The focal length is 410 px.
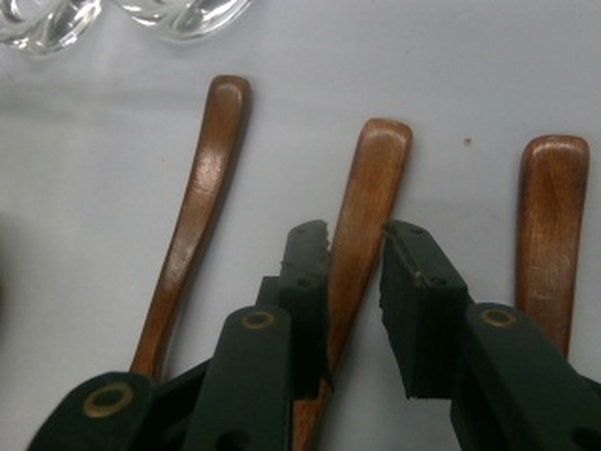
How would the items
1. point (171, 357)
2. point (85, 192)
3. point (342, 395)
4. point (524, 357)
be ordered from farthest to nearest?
point (85, 192), point (171, 357), point (342, 395), point (524, 357)

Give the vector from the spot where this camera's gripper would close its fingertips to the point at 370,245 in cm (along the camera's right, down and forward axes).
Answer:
(0.7, -0.1, 0.9)

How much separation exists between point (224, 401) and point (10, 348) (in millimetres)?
157

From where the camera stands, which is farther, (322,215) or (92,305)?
(92,305)

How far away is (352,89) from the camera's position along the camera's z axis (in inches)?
5.30

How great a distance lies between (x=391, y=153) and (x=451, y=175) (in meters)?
0.02

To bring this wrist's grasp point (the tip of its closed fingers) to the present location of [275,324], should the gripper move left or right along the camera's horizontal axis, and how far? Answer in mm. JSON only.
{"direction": "left", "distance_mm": 18}

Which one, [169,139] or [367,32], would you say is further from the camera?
[169,139]

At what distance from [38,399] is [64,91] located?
0.414 feet

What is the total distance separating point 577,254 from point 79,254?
168mm

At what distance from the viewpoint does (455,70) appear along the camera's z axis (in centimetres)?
12.4

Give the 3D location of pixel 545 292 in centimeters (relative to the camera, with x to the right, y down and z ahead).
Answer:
(6.2, 1.7, 10.1)

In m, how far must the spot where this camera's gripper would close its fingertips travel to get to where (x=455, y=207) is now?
0.03

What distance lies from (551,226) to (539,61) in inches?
1.99

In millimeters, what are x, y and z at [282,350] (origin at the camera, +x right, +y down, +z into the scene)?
(-3, 19, 61)

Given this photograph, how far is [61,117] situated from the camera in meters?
0.18

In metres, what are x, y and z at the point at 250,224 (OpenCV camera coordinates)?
(-0.017, 0.000, 0.139)

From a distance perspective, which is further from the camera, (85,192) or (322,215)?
(85,192)

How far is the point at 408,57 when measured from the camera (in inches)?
5.11

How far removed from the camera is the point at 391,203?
122 mm

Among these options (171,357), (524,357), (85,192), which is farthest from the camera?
(85,192)

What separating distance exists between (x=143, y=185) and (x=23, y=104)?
8.2 centimetres

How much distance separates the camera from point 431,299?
6.9 centimetres

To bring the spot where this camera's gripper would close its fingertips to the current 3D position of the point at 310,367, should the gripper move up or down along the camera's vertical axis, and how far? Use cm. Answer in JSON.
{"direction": "down", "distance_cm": 1.9}

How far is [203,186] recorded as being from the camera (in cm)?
14.1

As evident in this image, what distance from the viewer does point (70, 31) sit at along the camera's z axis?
180 mm

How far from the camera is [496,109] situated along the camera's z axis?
11.8 centimetres
